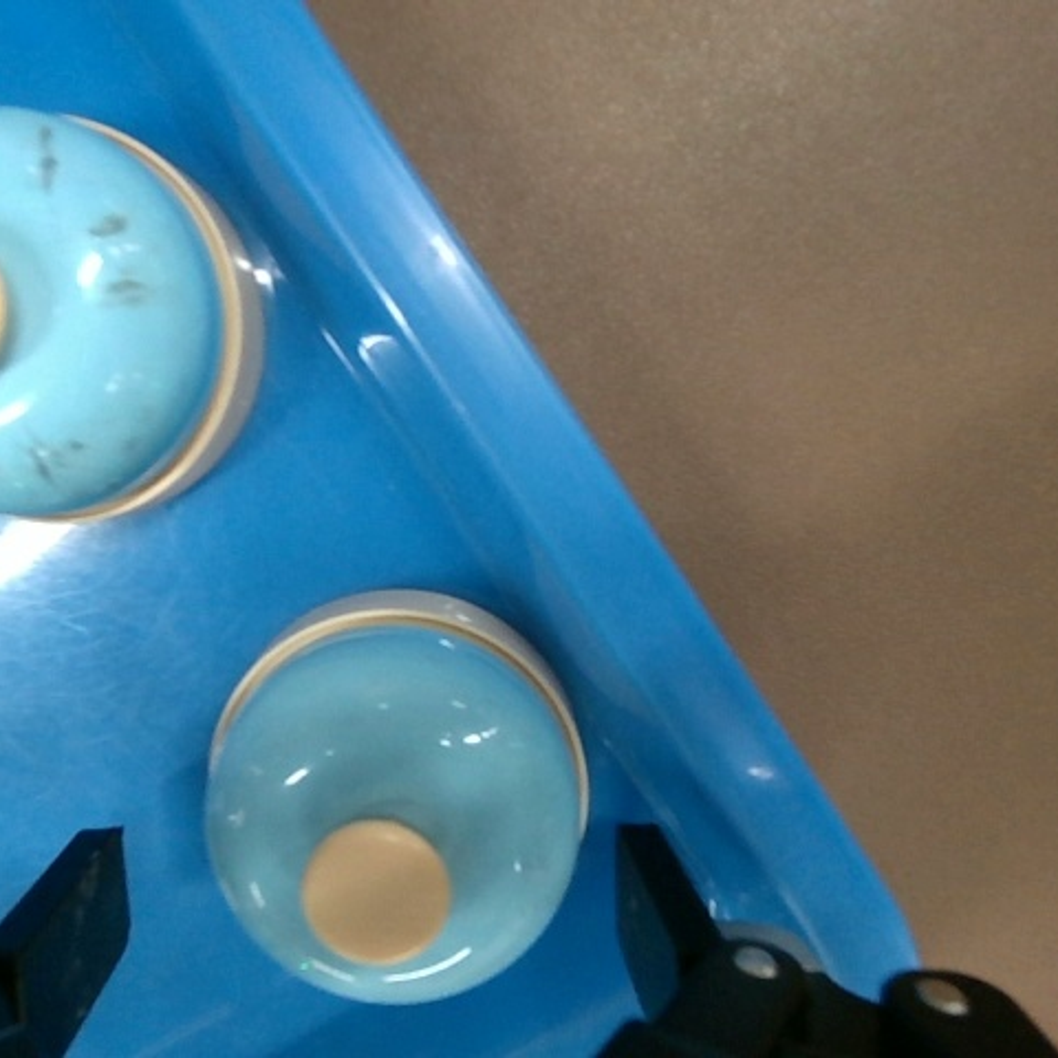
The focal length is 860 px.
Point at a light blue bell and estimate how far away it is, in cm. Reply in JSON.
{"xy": [395, 796], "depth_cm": 11.0}
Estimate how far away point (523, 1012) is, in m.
0.160
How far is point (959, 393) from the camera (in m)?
0.141
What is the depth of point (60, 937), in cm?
12.4
